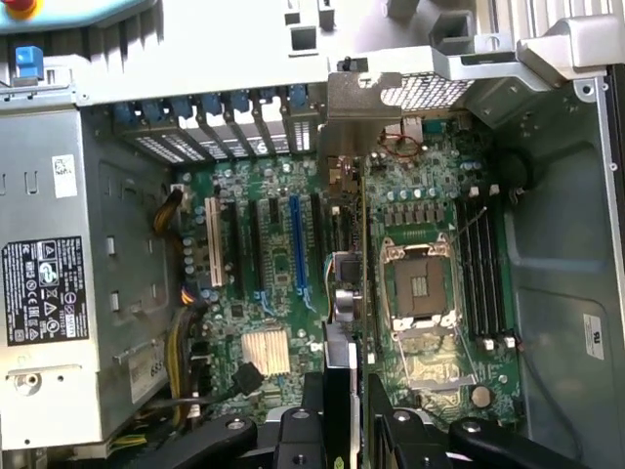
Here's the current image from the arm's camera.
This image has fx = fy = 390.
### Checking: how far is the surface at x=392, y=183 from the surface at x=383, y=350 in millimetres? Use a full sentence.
The surface at x=383, y=350 lies at a distance from the surface at x=392, y=183 of about 166 millimeters.

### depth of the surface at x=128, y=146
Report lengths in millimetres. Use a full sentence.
By my estimate, the surface at x=128, y=146 is 302 millimeters from the camera.

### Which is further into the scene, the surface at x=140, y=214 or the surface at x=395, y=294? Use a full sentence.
Between the surface at x=140, y=214 and the surface at x=395, y=294, the object deeper in the scene is the surface at x=395, y=294.

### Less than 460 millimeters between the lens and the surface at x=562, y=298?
yes

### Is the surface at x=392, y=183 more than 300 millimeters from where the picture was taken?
yes

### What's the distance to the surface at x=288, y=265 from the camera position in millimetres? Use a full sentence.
Looking through the camera, the surface at x=288, y=265 is about 384 millimeters away.

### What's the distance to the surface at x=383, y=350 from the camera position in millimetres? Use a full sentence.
The depth of the surface at x=383, y=350 is 378 millimeters.

